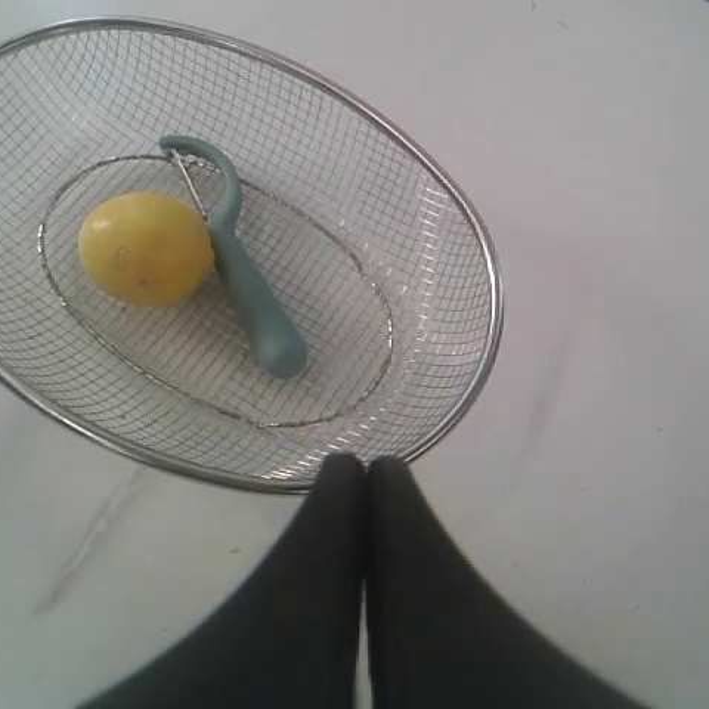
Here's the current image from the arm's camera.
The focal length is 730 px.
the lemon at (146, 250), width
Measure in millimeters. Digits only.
63

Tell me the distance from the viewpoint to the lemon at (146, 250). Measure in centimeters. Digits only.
34.8

